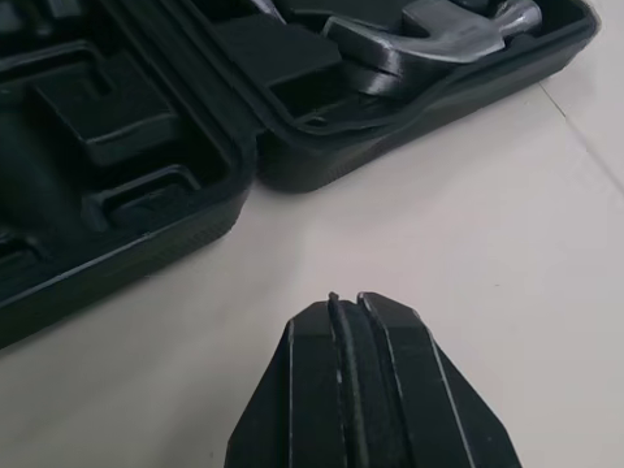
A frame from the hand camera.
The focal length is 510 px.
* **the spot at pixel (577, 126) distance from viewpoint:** 0.246 m.
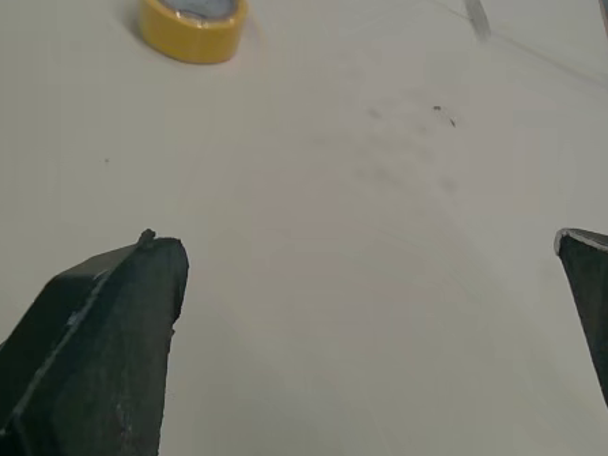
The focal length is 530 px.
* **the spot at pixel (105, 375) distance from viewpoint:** 0.068 m.
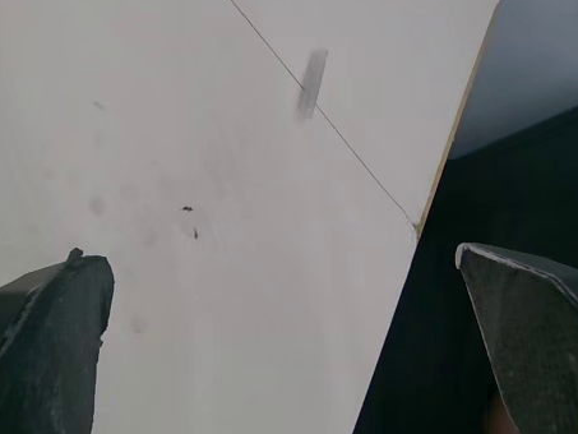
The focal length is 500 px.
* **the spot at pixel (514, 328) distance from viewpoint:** 0.085 m.
